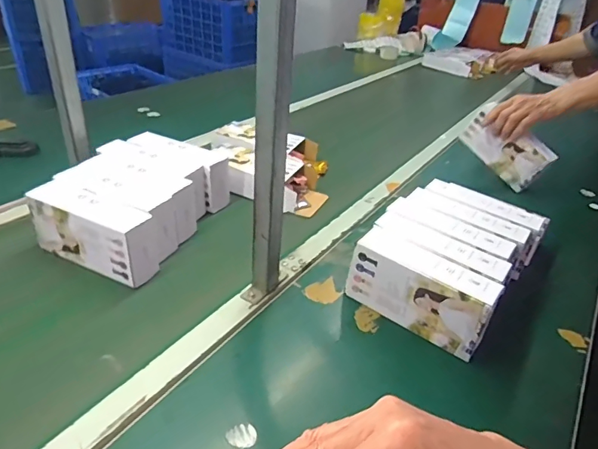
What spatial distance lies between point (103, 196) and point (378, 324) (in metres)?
0.433

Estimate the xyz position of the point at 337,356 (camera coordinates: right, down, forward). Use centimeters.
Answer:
(5.1, 17.4, 60.0)

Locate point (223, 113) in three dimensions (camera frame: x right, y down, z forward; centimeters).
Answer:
(-19.1, -28.0, 114.6)

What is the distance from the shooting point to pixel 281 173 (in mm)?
559

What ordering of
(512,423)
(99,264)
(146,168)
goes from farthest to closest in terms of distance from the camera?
1. (146,168)
2. (99,264)
3. (512,423)

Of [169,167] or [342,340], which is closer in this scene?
[342,340]

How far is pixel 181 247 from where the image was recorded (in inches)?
28.82

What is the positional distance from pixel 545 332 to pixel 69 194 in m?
0.707

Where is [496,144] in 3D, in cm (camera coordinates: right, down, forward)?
(42.6, -17.2, 96.8)

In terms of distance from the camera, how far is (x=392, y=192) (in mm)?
931

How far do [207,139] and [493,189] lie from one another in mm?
655

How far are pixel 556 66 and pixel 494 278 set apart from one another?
5.422 feet

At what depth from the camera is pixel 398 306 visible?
0.612 meters

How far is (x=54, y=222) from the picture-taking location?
65.8cm

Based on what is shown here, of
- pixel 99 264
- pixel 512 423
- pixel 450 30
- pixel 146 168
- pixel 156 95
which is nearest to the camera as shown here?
pixel 512 423

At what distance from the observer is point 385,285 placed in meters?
0.612

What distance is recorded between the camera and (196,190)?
0.761m

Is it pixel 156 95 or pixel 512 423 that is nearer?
pixel 512 423

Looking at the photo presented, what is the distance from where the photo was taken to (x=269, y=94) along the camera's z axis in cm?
50.1

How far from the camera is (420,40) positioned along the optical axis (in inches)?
79.67

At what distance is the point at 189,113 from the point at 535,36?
5.176 ft

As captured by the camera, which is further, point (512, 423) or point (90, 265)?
point (90, 265)

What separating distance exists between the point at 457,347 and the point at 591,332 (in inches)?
9.28
